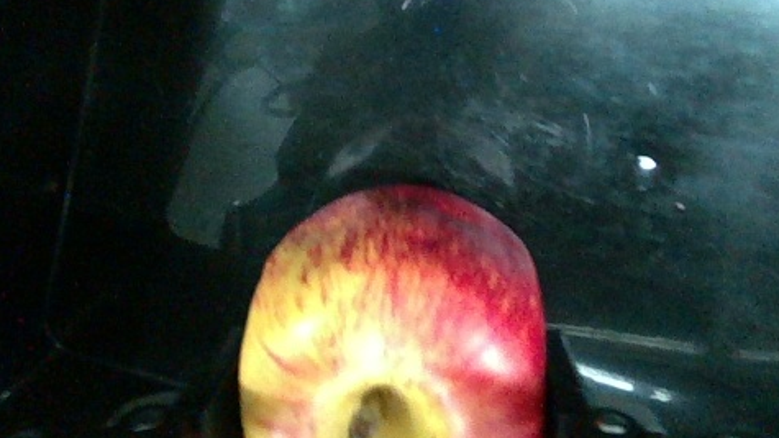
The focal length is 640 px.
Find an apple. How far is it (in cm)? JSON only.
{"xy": [394, 355], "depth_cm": 11.7}
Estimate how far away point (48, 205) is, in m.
0.17
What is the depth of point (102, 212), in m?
0.18
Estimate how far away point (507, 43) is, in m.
0.16
